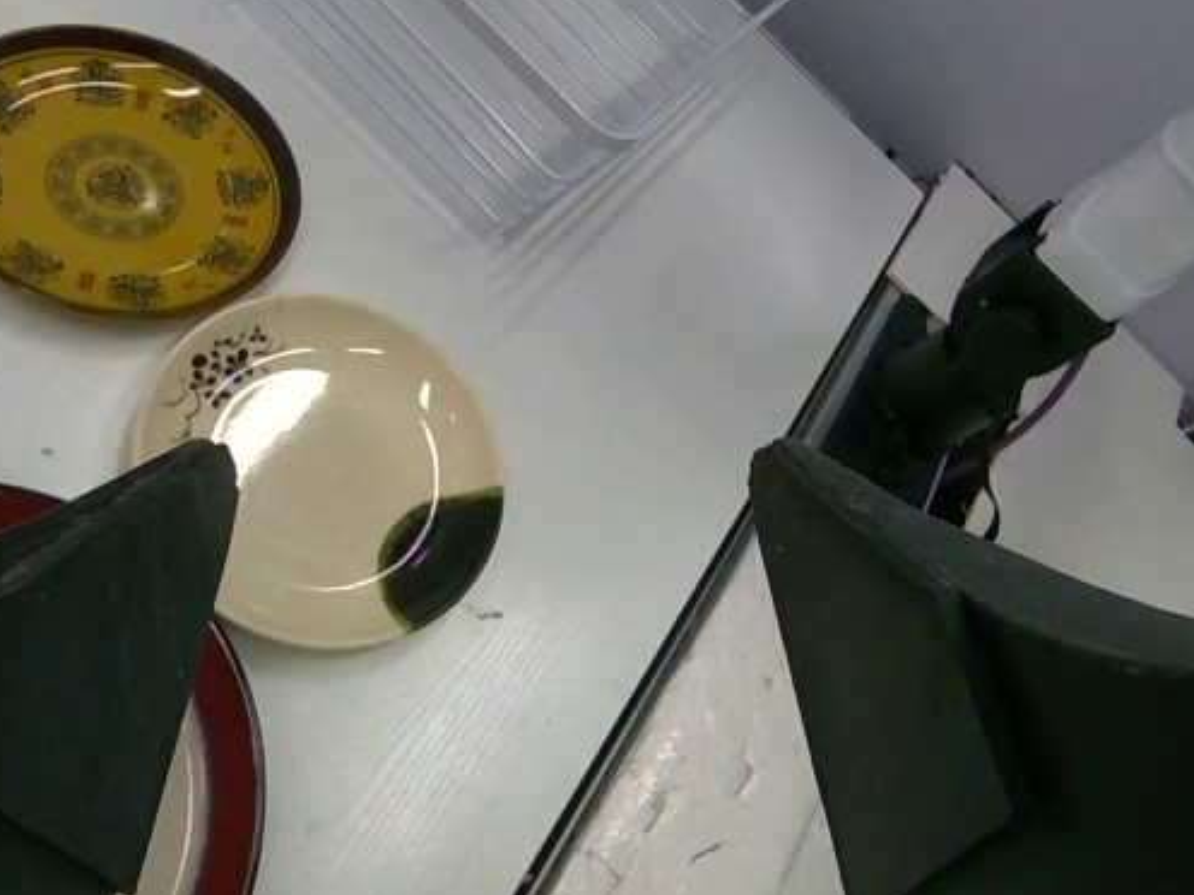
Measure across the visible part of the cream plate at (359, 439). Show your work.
Actual span: about 15.0 cm
Opposite edges: (239, 305), (415, 628)
Span in pixels = sqrt((415 - 239)^2 + (628 - 305)^2) = 368 px
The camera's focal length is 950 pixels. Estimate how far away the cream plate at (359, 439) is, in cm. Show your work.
Distance from the camera = focal length * actual span / span in pixels = 950 * 15.0 / 368 = 38.7 cm
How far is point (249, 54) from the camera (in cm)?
47.7
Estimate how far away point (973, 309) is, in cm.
49.5
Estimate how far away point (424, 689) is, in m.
0.365
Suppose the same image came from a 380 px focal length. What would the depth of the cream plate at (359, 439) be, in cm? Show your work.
Distance from the camera = focal length * actual span / span in pixels = 380 * 15.0 / 368 = 15.5 cm
